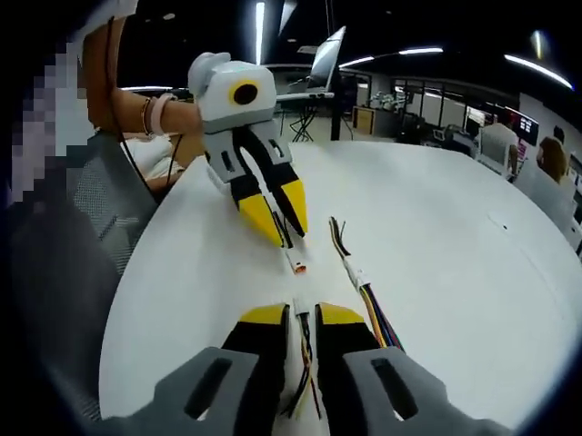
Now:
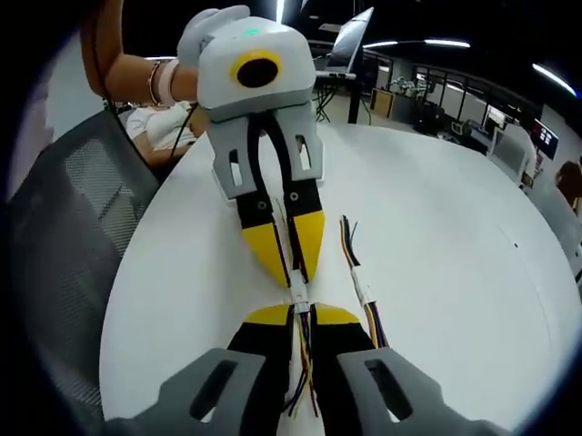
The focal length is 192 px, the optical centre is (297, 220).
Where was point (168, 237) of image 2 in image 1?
[170, 248]
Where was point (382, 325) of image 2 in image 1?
[380, 306]
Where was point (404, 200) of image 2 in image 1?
[387, 200]
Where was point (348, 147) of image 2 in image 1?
[332, 161]
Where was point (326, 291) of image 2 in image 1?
[321, 280]
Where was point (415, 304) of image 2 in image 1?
[409, 285]
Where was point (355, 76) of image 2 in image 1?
[333, 95]
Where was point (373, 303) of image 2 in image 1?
[368, 286]
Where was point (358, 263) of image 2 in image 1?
[349, 253]
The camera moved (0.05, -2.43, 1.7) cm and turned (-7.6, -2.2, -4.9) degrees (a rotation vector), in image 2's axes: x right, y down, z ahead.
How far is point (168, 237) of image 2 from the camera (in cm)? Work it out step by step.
Match in image 1: (170, 248)
Lens distortion: too large to triangulate
Estimated depth ≈ 17.8 cm
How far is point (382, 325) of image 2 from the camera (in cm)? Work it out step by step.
Match in image 1: (380, 306)
Lens distortion: too large to triangulate
Estimated depth ≈ 12.1 cm
